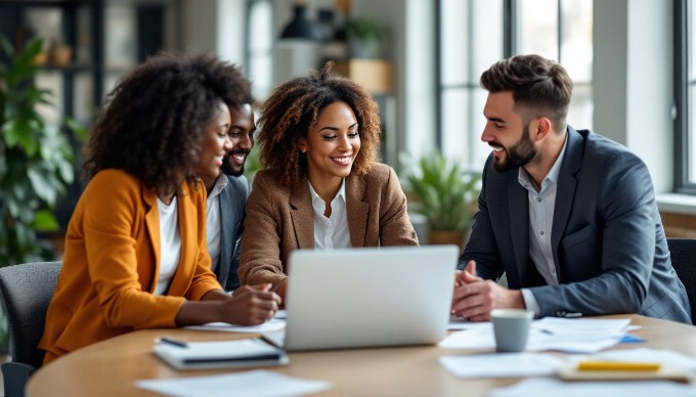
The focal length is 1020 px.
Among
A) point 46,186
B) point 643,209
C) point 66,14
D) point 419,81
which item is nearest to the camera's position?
point 643,209

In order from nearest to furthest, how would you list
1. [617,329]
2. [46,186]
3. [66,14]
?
[617,329], [46,186], [66,14]

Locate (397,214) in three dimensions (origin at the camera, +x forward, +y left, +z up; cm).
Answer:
(296, -14, -5)

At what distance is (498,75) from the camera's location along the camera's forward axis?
8.89 ft

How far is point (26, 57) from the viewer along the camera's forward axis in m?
5.52

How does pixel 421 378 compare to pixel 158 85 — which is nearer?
pixel 421 378

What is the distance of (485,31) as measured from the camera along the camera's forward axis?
6.48m

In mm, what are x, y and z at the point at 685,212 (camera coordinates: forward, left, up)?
(4199, -1384, -57)

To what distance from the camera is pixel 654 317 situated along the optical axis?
246 cm

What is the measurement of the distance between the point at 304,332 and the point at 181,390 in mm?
336

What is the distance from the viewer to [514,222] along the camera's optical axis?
8.91 ft

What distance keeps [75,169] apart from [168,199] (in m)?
6.85

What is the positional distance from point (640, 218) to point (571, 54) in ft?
10.5

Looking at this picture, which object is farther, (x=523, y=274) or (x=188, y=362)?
(x=523, y=274)

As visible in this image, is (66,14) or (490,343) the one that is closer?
(490,343)

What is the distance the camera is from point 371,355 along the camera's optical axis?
190cm

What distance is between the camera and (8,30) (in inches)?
372

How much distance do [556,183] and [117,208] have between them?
3.73 ft

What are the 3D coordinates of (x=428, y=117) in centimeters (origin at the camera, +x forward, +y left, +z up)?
(680, -53, 54)

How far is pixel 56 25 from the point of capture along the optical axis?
9.54 metres

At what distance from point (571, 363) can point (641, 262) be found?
69 cm

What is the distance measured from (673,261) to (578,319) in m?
0.64

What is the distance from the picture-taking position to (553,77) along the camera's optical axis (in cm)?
271
